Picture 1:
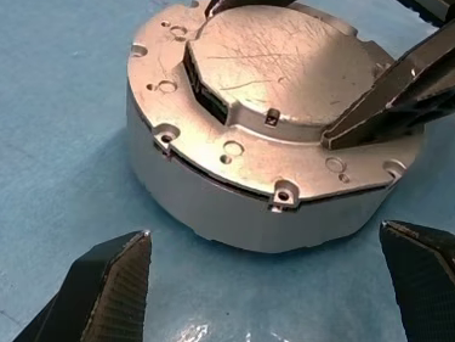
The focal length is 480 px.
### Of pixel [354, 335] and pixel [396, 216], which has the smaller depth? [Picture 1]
I'd say pixel [354, 335].

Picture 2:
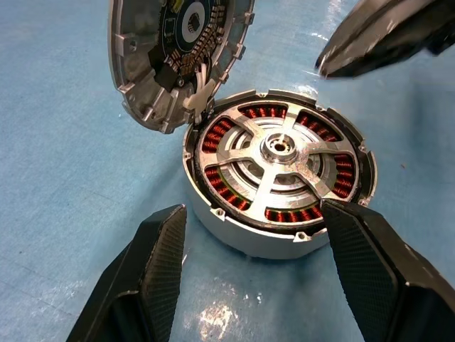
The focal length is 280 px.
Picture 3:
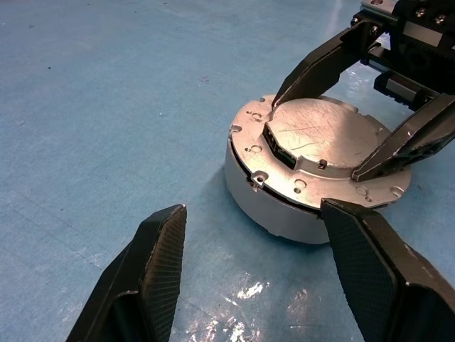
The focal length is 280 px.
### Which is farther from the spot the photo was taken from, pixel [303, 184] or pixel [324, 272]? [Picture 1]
Pixel [324, 272] is farther.

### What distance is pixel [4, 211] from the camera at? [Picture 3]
It's about 13.3 centimeters away.

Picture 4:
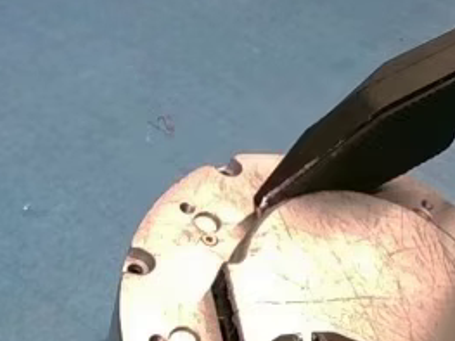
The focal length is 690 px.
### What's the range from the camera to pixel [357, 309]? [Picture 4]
Somewhere near 12.2 centimeters.

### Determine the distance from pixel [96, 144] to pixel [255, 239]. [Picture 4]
Approximately 9.0 centimeters.

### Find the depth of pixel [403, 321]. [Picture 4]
12.3 centimeters from the camera.

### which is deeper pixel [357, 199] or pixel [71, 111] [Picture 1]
The farther one is pixel [71, 111].

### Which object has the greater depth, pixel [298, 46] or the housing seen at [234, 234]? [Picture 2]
Pixel [298, 46] is further.

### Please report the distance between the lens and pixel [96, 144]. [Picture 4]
20.4 centimeters from the camera.

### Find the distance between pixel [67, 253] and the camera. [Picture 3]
It's roughly 12.3 centimeters from the lens.

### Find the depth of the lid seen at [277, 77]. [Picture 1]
Approximately 14.0 centimeters.

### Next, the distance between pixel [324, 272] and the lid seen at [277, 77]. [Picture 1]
Estimated: 6.0 centimeters.

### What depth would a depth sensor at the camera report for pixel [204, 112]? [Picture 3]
The depth is 20.5 centimeters.

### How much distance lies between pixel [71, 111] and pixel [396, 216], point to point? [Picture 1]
roughly 12.2 centimeters

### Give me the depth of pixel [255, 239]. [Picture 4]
Its depth is about 12.8 centimeters.

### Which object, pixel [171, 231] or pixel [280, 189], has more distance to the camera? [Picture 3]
I'd go with pixel [280, 189].

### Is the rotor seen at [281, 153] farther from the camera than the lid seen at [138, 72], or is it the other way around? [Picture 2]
The rotor is further away.

